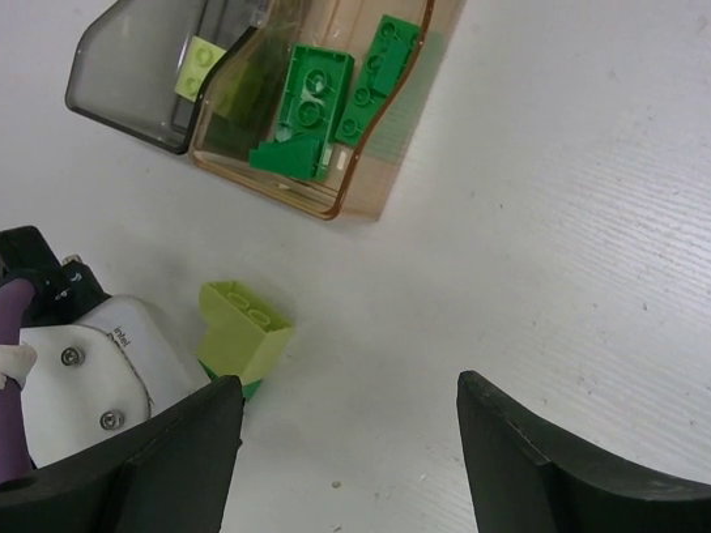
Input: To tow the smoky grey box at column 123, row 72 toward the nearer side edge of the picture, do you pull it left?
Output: yes
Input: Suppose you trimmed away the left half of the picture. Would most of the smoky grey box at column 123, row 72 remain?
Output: no
